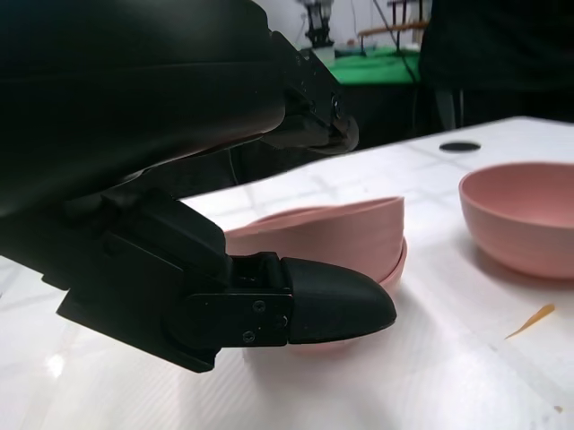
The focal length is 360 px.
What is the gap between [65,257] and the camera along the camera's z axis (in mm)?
83

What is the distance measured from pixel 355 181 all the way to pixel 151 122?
0.417 meters

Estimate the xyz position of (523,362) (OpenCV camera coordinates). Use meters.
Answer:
(0.128, 0.082, 0.195)

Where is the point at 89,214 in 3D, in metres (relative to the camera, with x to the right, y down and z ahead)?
(-0.048, 0.000, 0.083)

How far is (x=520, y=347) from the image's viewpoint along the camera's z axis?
20.4 centimetres

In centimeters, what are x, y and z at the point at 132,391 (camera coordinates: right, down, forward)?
(-9.6, 10.6, 21.2)

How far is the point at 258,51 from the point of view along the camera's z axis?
83mm

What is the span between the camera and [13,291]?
329 mm

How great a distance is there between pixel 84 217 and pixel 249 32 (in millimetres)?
58

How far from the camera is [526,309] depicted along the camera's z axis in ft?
0.754

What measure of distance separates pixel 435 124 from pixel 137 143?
933 millimetres

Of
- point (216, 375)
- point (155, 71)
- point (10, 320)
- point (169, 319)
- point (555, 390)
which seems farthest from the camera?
point (10, 320)

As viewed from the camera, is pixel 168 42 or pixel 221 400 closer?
pixel 168 42

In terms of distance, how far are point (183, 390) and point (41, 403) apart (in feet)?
0.283

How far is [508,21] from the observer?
696 millimetres

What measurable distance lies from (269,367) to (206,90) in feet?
0.610

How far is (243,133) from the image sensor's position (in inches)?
3.31

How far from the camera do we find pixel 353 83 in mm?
845

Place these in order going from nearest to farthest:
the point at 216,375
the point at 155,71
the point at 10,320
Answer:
the point at 155,71
the point at 216,375
the point at 10,320

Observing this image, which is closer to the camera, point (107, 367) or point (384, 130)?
point (107, 367)

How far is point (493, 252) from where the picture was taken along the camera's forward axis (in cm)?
25.4

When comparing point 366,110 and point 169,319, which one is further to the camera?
point 366,110

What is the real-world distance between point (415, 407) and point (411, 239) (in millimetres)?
169
